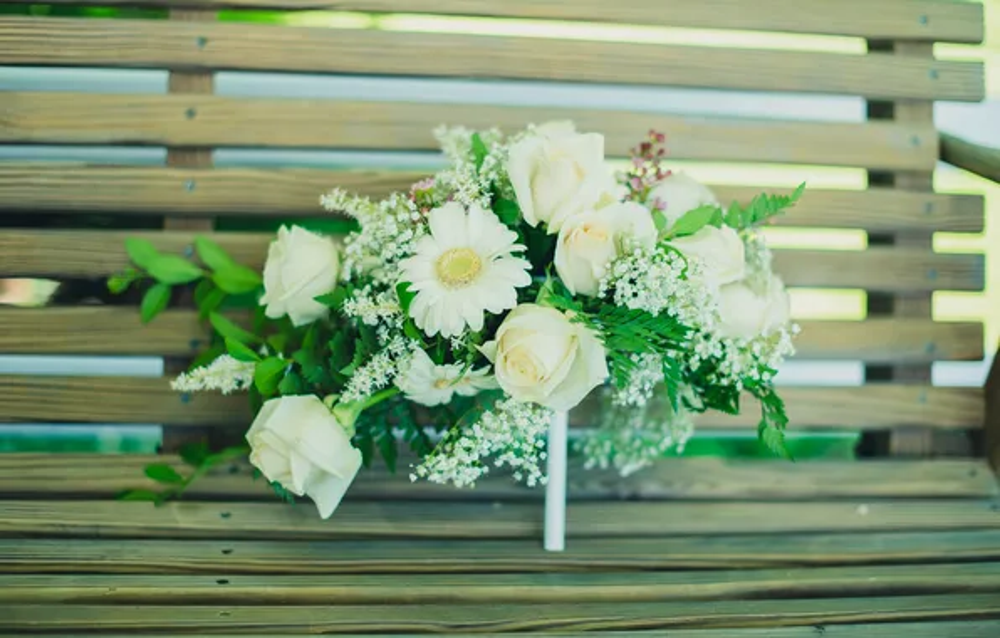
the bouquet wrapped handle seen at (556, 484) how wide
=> 1.3 cm
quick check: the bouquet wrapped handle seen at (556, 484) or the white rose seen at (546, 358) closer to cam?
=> the white rose
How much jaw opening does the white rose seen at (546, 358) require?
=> 7.0 cm
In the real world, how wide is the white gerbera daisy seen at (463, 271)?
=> 8.5 cm
